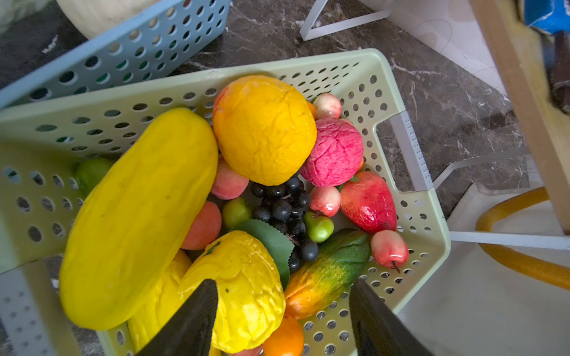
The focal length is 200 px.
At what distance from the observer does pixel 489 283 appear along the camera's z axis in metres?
0.225

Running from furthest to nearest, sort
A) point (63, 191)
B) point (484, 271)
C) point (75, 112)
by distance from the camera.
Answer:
point (484, 271)
point (63, 191)
point (75, 112)

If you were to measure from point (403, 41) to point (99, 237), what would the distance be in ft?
1.594

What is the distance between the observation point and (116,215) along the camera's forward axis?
0.322 ft

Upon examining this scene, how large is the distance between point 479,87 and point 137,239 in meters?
0.676

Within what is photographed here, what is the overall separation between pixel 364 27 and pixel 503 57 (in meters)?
0.244

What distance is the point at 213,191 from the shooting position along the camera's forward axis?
0.550 ft

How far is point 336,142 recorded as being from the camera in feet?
0.595

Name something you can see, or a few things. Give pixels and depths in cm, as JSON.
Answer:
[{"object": "green basket", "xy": [123, 94], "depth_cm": 11.0}]

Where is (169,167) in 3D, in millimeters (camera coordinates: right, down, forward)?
(-62, -6, 109)

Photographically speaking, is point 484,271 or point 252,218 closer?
point 252,218

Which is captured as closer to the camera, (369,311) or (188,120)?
(369,311)

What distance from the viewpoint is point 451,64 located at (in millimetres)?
423

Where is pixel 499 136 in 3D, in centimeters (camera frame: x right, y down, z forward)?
(50.7, -9.2, 46.4)

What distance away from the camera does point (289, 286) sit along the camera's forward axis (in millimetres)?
176

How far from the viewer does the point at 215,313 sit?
3.68 inches

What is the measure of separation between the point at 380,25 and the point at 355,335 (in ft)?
1.391

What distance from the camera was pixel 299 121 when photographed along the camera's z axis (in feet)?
0.401
